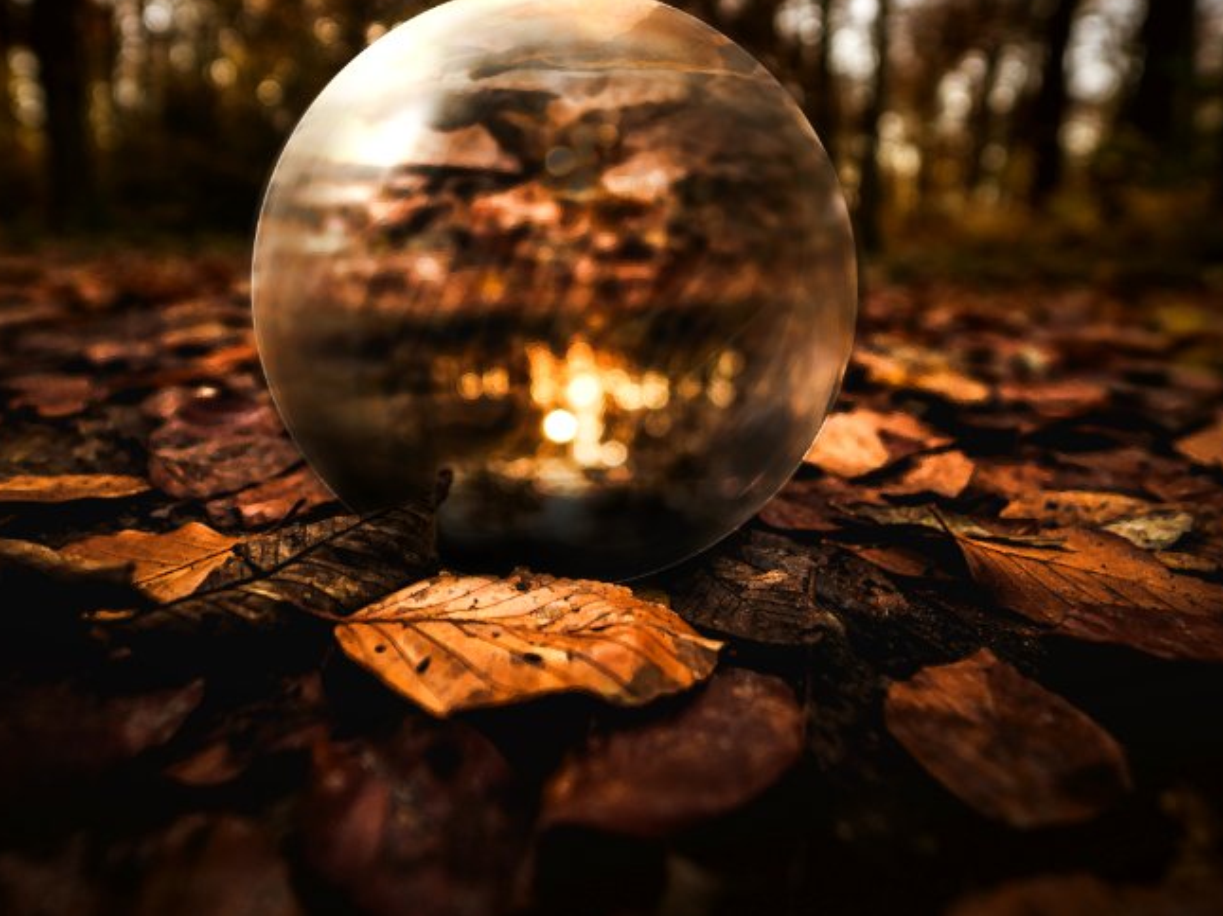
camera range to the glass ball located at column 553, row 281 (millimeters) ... 127
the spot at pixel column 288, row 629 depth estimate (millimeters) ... 125
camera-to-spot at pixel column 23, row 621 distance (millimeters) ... 120
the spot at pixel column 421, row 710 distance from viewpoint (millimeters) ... 113
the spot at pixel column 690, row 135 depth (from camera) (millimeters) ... 131
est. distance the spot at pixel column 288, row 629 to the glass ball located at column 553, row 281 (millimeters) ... 57
